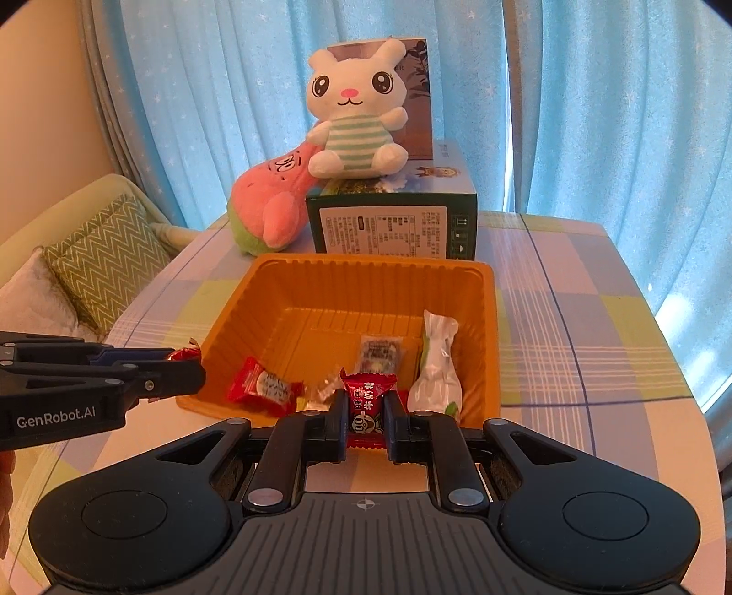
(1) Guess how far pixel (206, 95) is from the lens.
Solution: 76.7cm
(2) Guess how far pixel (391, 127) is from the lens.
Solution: 36.0cm
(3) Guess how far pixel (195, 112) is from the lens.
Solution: 85.5cm
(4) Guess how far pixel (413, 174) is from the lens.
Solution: 40.5cm
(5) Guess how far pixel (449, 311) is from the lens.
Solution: 36.9cm
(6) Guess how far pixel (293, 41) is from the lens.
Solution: 57.1cm
